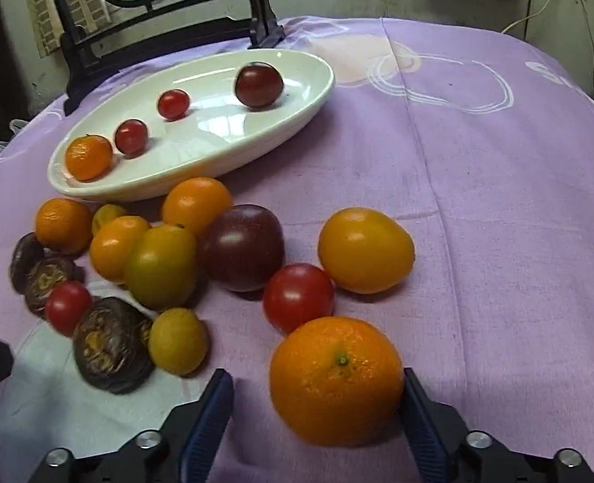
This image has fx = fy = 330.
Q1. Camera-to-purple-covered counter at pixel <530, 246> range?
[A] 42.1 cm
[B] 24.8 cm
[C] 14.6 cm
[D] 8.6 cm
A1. C

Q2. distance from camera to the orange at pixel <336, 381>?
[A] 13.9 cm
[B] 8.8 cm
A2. B

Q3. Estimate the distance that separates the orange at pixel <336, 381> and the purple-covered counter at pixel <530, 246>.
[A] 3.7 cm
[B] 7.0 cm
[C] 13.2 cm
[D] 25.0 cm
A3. C

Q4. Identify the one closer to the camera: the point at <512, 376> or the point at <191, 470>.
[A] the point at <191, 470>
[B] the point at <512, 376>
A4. A

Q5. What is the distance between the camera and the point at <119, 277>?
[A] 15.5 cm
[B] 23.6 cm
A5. A

